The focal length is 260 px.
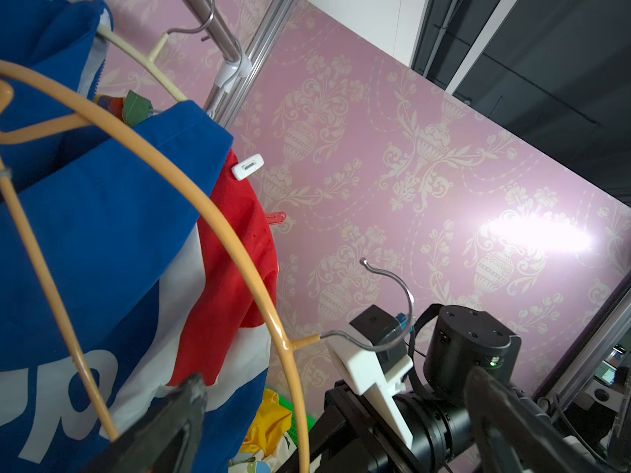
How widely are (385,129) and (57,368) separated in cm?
65.1

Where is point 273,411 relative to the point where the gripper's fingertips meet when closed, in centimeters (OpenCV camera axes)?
(-10.4, 34.1, 55.3)

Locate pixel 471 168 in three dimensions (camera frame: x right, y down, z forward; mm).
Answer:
(369, -151, 594)

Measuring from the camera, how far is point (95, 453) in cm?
27.1

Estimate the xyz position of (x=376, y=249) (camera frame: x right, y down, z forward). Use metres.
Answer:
(0.154, 0.029, 0.655)

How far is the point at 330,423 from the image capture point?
0.666 feet

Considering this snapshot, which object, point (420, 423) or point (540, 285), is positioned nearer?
point (420, 423)

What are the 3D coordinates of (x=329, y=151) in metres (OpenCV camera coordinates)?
(0.038, -0.198, 0.657)

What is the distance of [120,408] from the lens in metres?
0.234

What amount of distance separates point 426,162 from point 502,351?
0.499 meters

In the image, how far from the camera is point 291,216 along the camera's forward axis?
0.691 m

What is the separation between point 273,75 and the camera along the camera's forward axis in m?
0.665

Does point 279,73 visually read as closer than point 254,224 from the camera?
No

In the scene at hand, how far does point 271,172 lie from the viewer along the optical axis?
2.264 feet

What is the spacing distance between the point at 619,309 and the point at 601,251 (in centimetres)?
12.2

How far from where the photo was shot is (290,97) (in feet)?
2.174

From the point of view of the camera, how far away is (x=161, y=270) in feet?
0.778

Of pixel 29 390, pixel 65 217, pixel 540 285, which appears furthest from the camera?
pixel 540 285

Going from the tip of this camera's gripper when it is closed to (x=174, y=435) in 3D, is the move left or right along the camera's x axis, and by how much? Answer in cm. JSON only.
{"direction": "left", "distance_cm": 4.9}

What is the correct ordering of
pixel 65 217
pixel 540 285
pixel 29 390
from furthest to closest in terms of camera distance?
pixel 540 285, pixel 29 390, pixel 65 217

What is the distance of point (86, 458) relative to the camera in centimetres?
27.5

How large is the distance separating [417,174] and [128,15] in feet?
1.910

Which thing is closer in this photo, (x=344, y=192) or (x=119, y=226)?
(x=119, y=226)

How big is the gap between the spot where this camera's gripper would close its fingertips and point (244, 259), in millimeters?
70

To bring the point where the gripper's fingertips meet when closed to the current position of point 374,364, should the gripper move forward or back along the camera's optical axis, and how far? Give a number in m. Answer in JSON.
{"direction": "forward", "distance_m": 0.071}

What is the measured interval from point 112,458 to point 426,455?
21.7 centimetres

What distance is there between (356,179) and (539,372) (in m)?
0.624
